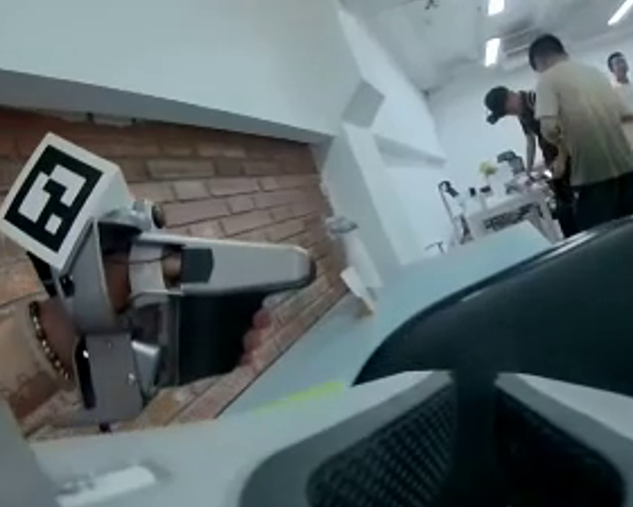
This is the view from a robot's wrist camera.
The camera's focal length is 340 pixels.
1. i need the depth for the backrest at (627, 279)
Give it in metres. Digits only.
0.194
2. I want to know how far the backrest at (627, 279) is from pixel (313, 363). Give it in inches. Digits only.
28.7
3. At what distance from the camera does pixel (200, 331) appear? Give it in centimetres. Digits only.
23.2
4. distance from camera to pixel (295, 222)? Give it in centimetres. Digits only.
131.6
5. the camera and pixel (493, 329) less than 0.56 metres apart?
Yes
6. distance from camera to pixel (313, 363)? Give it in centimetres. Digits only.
83.8
